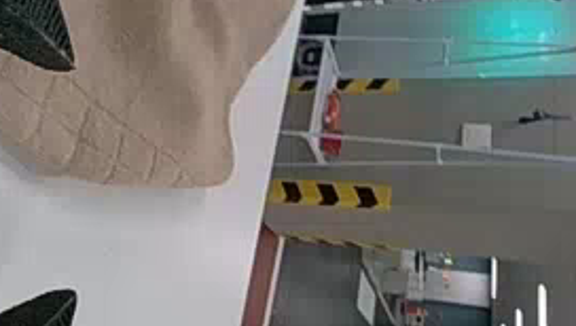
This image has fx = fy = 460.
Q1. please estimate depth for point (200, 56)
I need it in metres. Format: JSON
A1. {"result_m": 0.38}

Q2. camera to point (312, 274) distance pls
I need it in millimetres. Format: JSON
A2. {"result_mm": 4105}

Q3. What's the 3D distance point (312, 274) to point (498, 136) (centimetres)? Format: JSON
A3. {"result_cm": 233}

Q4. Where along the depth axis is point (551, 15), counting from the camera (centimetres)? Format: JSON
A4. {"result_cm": 247}

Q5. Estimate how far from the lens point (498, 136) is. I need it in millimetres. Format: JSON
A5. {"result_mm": 2200}

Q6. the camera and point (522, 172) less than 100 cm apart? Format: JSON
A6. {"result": false}

